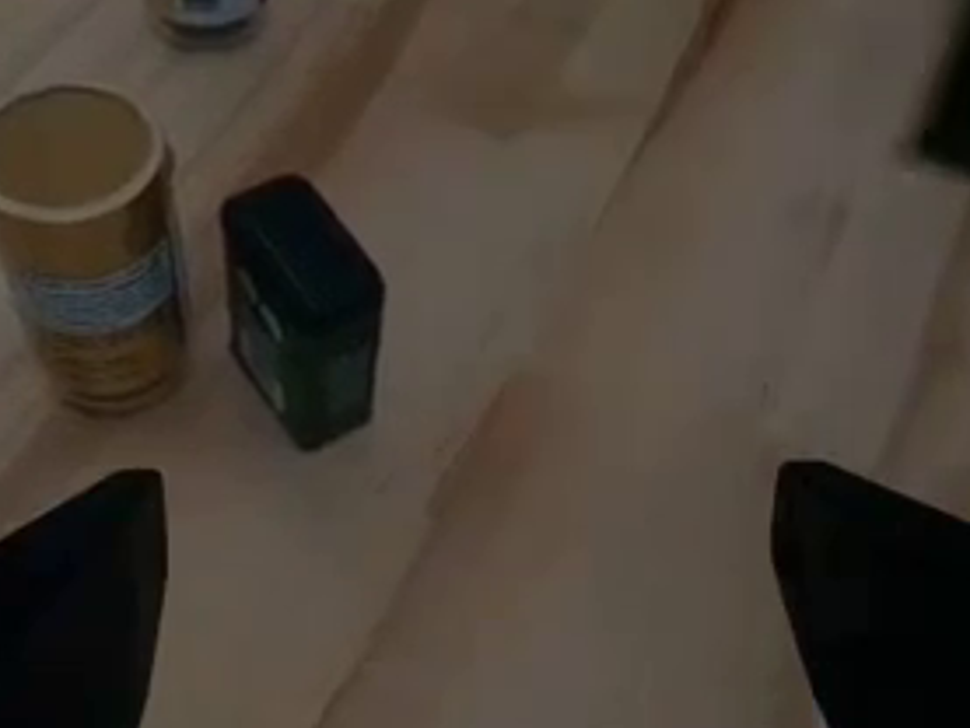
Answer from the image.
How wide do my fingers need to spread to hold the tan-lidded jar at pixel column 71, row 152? around 5.5 centimeters
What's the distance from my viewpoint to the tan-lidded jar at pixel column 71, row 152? around 33.9 centimeters
